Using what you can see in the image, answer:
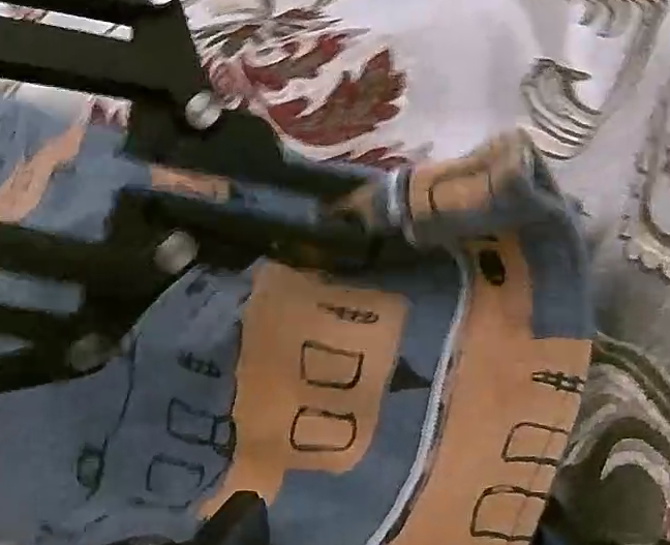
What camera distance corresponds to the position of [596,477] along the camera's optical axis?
135mm

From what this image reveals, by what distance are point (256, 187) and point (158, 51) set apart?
37mm

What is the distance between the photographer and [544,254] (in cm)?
14.5

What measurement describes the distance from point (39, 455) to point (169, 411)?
4.6 cm

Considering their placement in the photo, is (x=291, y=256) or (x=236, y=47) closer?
(x=291, y=256)

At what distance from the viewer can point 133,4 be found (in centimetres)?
15.4

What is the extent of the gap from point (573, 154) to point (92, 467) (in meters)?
0.164

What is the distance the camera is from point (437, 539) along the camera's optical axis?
127 mm

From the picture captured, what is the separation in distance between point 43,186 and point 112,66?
0.161m

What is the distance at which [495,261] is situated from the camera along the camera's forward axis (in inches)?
5.85

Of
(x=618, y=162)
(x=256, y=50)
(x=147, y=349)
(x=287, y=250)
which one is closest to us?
(x=287, y=250)

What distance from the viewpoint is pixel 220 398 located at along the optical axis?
193 mm

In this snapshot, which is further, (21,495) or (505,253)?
(21,495)

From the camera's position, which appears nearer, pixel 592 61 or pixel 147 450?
pixel 147 450

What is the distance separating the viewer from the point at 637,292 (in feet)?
0.501

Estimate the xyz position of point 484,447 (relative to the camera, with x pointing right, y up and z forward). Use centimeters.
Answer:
(2.7, -3.2, 13.8)

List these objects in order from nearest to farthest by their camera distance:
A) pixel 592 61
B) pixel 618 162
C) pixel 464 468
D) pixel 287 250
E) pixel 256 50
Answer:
pixel 464 468 < pixel 287 250 < pixel 618 162 < pixel 592 61 < pixel 256 50

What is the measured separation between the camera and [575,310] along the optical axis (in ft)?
0.464

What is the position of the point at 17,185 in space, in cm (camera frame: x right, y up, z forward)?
(-13.6, 3.8, 31.0)

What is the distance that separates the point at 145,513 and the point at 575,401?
10.8 centimetres

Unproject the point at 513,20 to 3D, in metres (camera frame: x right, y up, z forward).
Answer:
(0.063, 0.092, 0.264)

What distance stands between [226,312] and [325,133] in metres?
0.091

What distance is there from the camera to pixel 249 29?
31.2 cm
